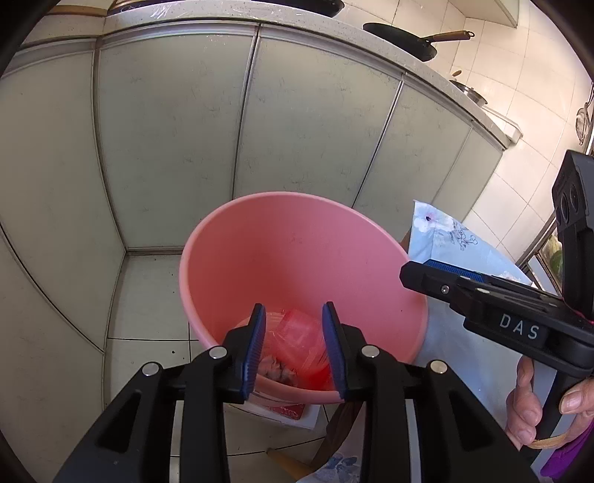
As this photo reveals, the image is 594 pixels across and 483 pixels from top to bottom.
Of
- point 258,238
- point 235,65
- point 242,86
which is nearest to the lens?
point 258,238

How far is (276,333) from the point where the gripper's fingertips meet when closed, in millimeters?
195

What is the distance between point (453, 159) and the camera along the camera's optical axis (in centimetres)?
68.8

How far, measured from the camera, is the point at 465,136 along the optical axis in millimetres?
610

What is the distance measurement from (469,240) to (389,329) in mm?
252

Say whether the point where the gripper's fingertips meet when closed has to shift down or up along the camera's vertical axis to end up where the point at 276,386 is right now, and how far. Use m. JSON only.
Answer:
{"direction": "down", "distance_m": 0.038}

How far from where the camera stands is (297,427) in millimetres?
307

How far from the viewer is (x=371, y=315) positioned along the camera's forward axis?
0.264m

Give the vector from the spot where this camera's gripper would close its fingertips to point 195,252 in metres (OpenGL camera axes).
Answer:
(-0.082, 0.035, -0.046)

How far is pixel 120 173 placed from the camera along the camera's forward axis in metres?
0.452

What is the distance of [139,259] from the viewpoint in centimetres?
68.0

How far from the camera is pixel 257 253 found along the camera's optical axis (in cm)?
29.4

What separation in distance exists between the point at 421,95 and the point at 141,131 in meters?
0.765

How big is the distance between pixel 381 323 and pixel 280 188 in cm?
50.3

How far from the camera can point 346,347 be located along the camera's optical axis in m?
0.083

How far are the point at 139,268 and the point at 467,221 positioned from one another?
154.6 centimetres

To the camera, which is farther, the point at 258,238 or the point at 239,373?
the point at 258,238

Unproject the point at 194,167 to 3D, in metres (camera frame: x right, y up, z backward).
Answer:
(-0.260, 0.218, -0.524)

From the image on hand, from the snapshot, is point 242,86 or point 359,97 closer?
point 242,86

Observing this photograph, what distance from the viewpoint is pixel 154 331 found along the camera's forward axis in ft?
1.783

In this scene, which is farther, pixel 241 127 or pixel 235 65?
pixel 241 127

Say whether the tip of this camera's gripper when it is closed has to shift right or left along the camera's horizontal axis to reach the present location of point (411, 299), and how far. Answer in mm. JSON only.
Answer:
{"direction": "right", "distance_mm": 116}

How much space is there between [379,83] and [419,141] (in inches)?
10.08

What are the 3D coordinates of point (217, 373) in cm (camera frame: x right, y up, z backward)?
(-2.7, -4.3, -6.9)

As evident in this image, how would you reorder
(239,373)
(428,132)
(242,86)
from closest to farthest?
1. (239,373)
2. (242,86)
3. (428,132)

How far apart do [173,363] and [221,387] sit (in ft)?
1.955

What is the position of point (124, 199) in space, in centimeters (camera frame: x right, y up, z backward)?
(-48.8, 15.0, -51.1)
